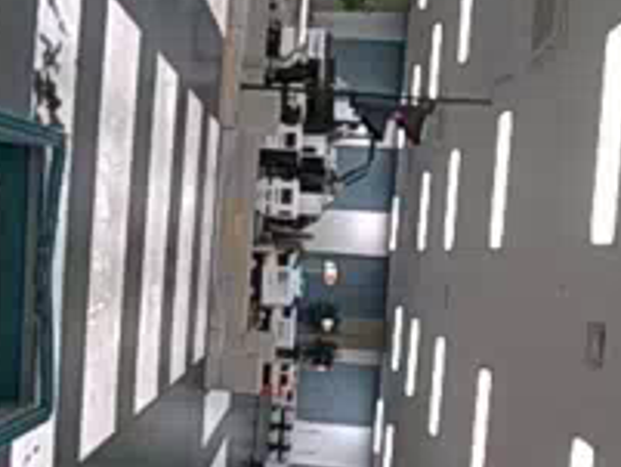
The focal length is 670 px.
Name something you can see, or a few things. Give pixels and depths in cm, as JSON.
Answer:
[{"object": "crate", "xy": [47, 273], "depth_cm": 44.3}]

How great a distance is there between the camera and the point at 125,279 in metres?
3.644

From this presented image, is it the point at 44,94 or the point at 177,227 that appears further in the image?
the point at 177,227

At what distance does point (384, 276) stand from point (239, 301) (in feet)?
25.921

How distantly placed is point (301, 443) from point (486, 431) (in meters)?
9.866

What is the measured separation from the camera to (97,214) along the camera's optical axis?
312.3 cm

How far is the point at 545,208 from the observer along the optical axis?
529.0cm

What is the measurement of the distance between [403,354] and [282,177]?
446.3 cm

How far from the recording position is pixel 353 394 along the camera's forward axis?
1533.8cm

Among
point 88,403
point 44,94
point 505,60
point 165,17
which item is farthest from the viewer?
point 505,60

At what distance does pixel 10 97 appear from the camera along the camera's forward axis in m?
2.193

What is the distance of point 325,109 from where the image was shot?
10244 millimetres

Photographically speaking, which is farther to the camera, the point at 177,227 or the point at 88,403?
the point at 177,227

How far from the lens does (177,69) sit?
4.569 metres

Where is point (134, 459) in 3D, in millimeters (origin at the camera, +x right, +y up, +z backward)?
(-1116, -1433, -4075)

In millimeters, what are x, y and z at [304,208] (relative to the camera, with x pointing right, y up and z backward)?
(-125, 359, -10119)

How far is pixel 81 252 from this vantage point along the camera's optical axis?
2.958 m

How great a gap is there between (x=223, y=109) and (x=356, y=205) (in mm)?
8881
